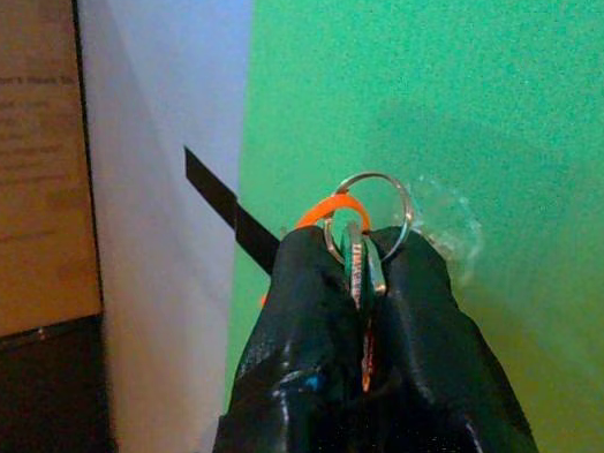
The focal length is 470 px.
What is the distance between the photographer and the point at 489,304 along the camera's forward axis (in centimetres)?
9.6

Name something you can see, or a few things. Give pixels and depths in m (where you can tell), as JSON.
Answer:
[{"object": "clear hook", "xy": [447, 227]}, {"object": "keys", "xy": [360, 241], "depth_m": 0.090}]

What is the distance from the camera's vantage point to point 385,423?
63 mm

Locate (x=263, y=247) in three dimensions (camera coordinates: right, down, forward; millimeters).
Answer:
(-15, 8, 185)

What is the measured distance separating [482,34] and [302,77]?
64mm

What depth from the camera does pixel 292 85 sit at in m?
0.15

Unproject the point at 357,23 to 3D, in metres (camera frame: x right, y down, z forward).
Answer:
(0.014, -0.053, 0.117)

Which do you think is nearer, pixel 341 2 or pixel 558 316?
pixel 558 316

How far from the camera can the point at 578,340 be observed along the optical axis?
0.09 metres

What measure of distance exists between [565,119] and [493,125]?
0.01 m

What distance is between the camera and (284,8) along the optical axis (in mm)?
144

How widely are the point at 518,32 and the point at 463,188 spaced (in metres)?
0.03

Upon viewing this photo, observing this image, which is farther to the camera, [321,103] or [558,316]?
[321,103]

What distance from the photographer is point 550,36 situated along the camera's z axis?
0.08 metres

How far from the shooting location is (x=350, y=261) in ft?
0.27

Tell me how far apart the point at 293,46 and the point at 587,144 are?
3.71 inches

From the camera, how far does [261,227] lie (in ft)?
0.60

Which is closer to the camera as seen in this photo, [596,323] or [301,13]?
[596,323]
